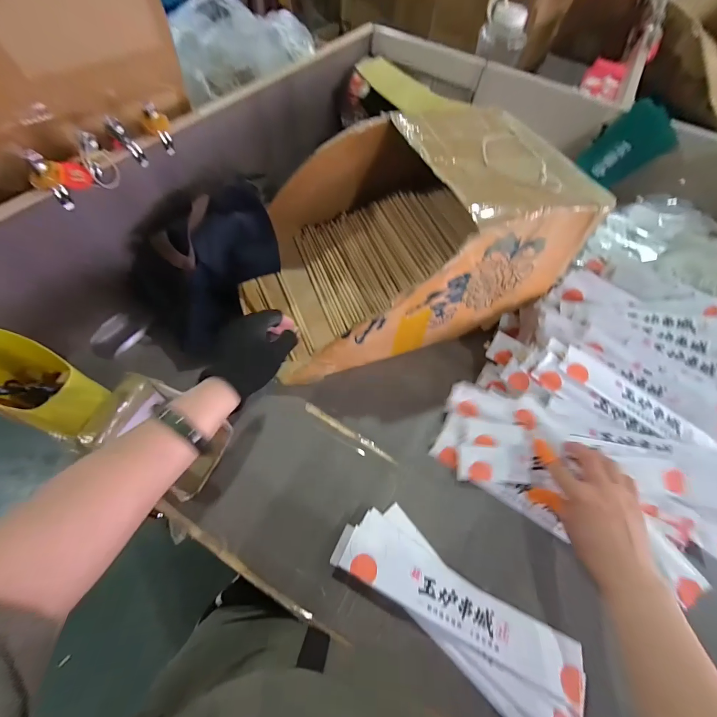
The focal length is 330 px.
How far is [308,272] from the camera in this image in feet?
1.914

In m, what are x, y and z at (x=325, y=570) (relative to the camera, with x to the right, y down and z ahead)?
(-0.039, 0.249, 0.383)

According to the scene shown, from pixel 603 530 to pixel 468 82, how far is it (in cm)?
84.3

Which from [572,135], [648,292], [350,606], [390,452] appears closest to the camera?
[350,606]

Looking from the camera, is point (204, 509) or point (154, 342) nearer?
point (204, 509)

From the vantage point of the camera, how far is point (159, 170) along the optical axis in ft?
1.540

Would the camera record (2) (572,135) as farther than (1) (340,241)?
Yes

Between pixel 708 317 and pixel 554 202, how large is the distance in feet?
1.049

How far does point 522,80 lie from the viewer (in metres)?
0.660

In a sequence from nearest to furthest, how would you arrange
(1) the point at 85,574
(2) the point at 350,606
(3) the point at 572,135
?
1. (1) the point at 85,574
2. (2) the point at 350,606
3. (3) the point at 572,135

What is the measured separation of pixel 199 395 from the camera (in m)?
0.322

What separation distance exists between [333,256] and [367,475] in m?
0.377

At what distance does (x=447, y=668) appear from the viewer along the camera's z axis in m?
0.341

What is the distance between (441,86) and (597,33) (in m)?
1.064

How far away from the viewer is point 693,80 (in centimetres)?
93.6

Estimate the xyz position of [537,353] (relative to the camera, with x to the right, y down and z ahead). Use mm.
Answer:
(266, -7, 484)

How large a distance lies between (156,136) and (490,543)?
0.697 metres

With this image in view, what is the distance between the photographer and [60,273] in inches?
17.17

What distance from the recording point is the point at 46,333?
0.463m

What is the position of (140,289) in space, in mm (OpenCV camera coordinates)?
(-337, -107, 502)

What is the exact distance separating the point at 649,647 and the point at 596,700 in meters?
0.117

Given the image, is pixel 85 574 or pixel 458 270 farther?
pixel 458 270

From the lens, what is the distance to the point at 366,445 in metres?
0.453
